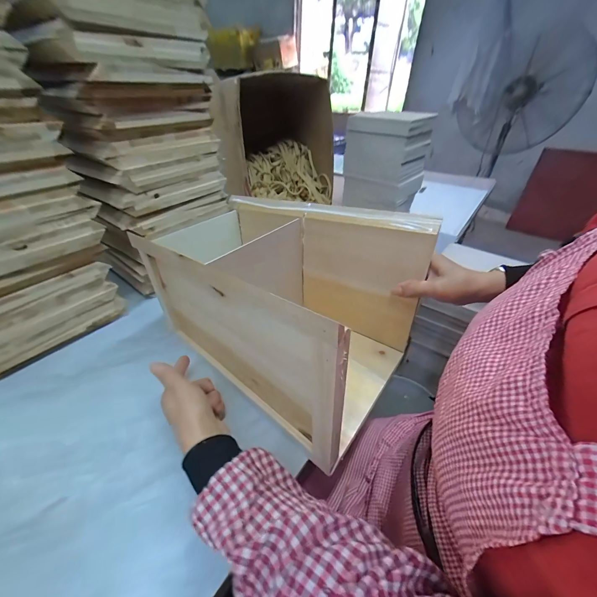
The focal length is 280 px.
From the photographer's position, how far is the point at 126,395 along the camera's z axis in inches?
16.46

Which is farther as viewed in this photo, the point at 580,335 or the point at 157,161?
the point at 157,161

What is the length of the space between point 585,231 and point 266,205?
1.336ft

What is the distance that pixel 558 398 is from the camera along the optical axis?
12.9 cm

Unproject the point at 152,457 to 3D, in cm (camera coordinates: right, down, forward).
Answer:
(-18.4, 20.0, 34.6)

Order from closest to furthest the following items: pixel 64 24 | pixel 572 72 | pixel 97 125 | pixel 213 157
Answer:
pixel 64 24 < pixel 97 125 < pixel 213 157 < pixel 572 72

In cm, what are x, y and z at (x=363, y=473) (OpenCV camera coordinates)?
(10.7, 28.9, 45.5)

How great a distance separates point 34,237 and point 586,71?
2.22 m

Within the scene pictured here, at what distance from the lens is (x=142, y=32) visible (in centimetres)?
39.3

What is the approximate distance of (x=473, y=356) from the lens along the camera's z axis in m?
0.21

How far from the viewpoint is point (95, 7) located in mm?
339

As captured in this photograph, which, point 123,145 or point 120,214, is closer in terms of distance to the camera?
point 123,145

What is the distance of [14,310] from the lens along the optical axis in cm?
41.3

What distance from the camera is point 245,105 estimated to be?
702 millimetres

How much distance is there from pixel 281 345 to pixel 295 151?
0.80 metres

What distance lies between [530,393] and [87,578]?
0.41 metres

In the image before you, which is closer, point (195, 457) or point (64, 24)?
point (195, 457)

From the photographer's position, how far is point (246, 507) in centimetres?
22.4

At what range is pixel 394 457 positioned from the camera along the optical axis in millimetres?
415

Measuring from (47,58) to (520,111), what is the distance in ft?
6.48

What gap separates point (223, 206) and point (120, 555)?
0.60 meters

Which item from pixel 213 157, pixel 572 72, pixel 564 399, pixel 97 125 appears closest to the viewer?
pixel 564 399

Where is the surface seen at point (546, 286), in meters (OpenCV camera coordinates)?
(0.184, -0.009, 0.204)
